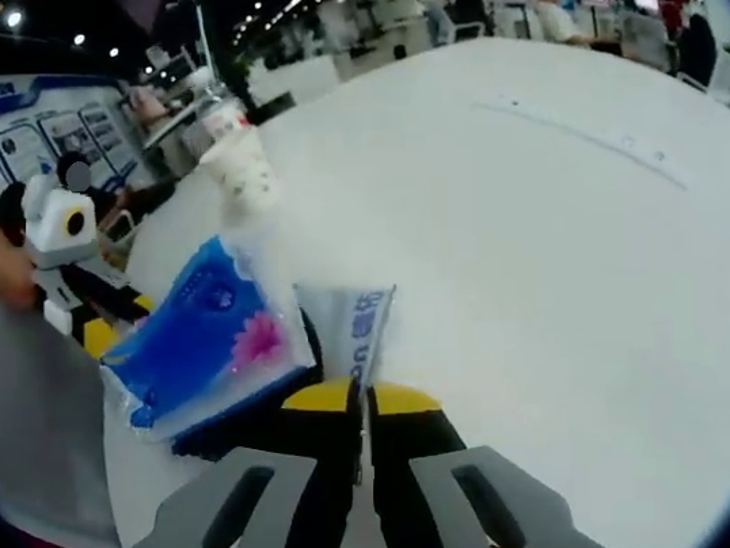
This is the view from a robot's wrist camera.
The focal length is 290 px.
Roughly how far is the point at (411, 15) from the point at (498, 338) in the actual scene?
Answer:
Between the point at (411, 15) and the point at (498, 338), the distance is 5046mm.
Estimate the real-world distance between the point at (578, 360) and the point at (129, 166).
Answer:
From the point at (578, 360) to the point at (129, 166) it is 4494mm.
How far from the camera would you say the point at (497, 94) is?
Answer:
Relative to the camera, the point at (497, 94) sits at a depth of 321mm.
What's the distance to the point at (129, 166) from the camera position?
Answer:
From where the picture was taken, the point at (129, 166) is about 2750mm away.
What distance separates the point at (497, 94) from the point at (278, 38)?
Answer:
In the real scene, the point at (497, 94) and the point at (278, 38) are separated by 4875mm, point to point.
What is the distance between the camera and the point at (578, 360)?
Answer:
Along the camera's viewing axis, the point at (578, 360) is 107mm out.
